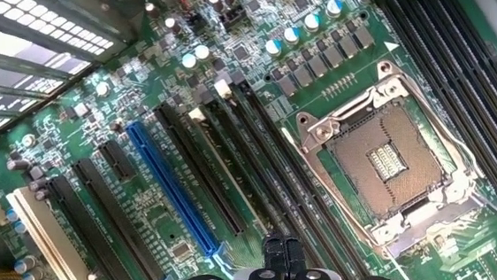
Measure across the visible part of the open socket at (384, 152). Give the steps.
Actual span ≈ 8.4 cm
Edges: (347, 102), (436, 222)
Span in the image = √((436 − 347)² + (222 − 102)²) = 149 px
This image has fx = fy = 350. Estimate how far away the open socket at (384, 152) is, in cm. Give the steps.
Depth = focal length × actual span ÷ span in the image = 350 × 8.4 ÷ 149 = 19.7 cm
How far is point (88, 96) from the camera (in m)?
0.21
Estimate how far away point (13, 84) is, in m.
0.18
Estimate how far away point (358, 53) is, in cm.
20.3
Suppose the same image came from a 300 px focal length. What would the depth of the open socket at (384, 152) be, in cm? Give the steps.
Depth = focal length × actual span ÷ span in the image = 300 × 8.4 ÷ 149 = 16.9 cm
